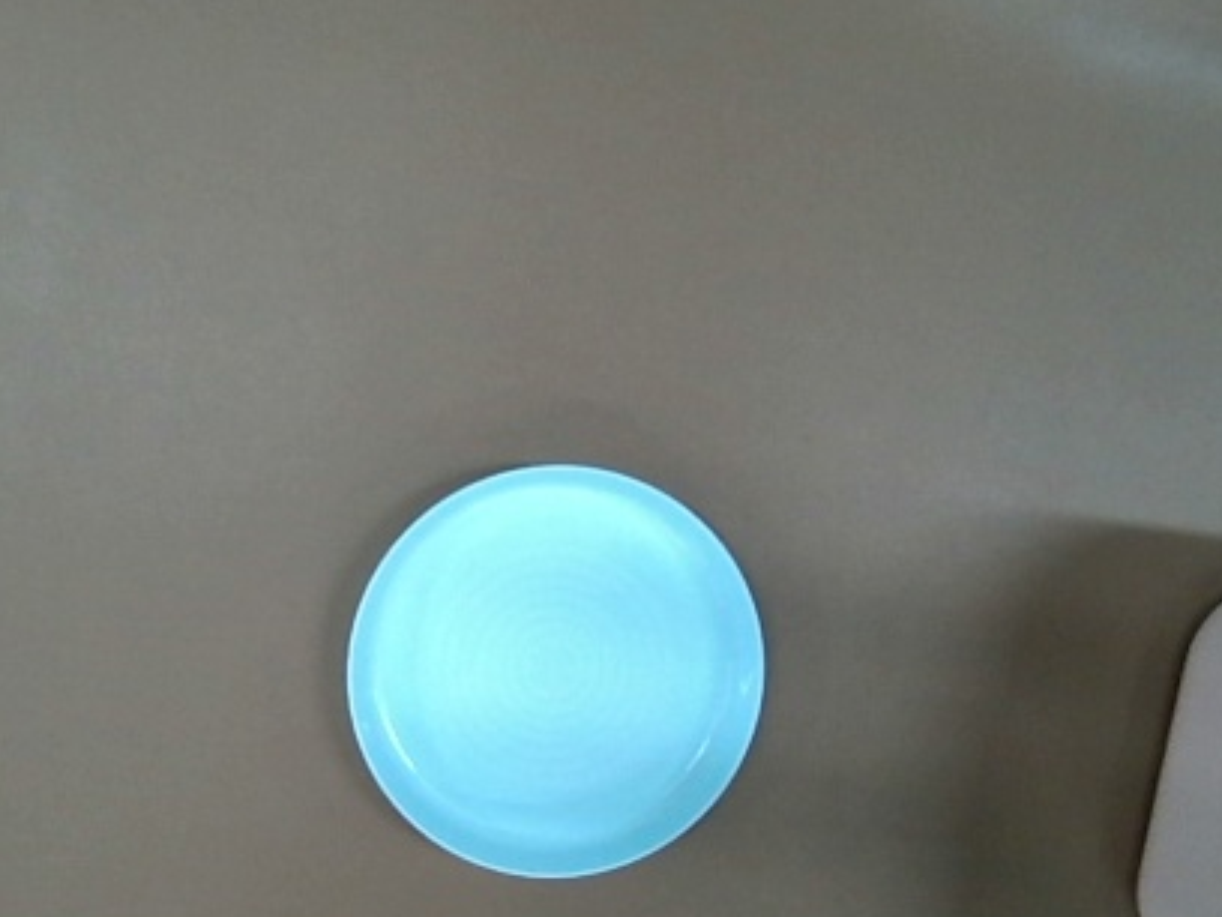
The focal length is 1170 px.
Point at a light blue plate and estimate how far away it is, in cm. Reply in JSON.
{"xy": [555, 657], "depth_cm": 53.0}
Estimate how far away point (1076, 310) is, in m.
0.532
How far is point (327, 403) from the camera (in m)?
0.515
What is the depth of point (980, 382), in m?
0.533
